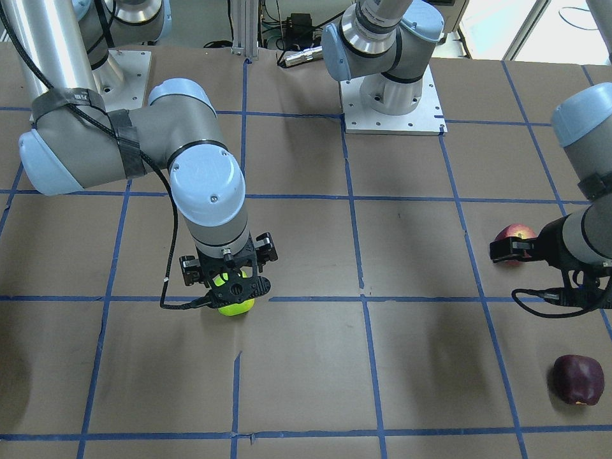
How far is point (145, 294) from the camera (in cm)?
85.0
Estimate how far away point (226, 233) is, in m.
0.52
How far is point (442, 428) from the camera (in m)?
0.75
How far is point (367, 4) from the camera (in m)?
0.80
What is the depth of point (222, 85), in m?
1.14
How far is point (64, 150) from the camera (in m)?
0.48
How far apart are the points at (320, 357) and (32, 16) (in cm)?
66.0
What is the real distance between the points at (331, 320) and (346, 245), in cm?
16.8
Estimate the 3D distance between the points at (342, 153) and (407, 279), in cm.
33.5
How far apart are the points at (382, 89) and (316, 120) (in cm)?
17.2
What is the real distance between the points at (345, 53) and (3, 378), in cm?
87.4
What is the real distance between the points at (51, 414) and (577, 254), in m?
0.82
